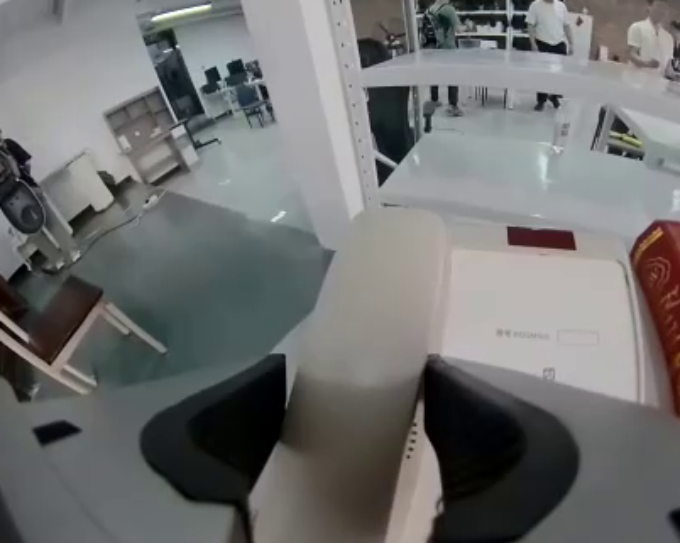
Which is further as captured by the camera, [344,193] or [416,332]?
[344,193]

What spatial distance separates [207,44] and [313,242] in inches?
221.75

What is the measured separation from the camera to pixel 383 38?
3.625m

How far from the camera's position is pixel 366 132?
745mm

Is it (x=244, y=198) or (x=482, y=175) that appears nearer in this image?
(x=482, y=175)

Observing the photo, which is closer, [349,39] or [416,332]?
[416,332]

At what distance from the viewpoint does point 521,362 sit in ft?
0.311

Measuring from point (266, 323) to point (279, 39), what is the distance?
3.288 ft

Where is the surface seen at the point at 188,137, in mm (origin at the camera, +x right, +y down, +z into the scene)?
(-2279, -1903, 3148)

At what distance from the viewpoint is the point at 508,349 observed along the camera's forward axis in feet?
0.324

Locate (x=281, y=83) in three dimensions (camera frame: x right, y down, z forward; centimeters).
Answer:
(-18.1, -54.8, 62.2)

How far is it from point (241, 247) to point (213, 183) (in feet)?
5.902

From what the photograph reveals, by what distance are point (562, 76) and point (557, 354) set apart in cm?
63.0

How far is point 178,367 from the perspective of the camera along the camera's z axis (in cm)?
96.4

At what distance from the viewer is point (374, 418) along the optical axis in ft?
0.267

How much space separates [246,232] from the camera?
1.552 metres

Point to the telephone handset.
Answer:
(374, 313)

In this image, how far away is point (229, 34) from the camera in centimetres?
387.9
